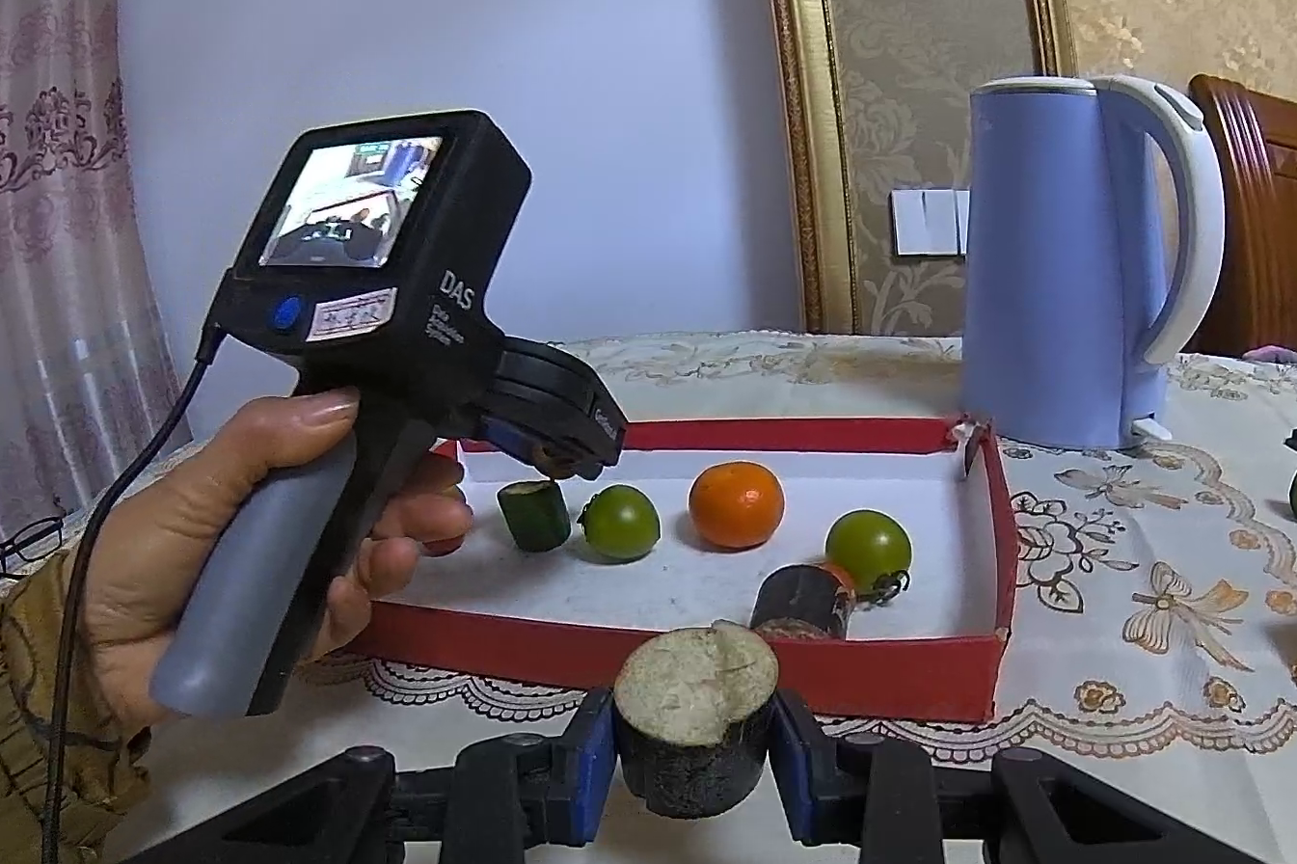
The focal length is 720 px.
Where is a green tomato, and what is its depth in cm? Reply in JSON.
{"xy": [622, 527], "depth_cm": 32.4}
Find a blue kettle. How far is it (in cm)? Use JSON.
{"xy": [1072, 332], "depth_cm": 37.2}
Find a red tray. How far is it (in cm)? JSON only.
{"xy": [932, 675], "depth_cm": 21.0}
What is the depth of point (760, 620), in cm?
23.3
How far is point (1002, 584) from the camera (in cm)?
24.1
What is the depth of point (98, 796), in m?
0.15
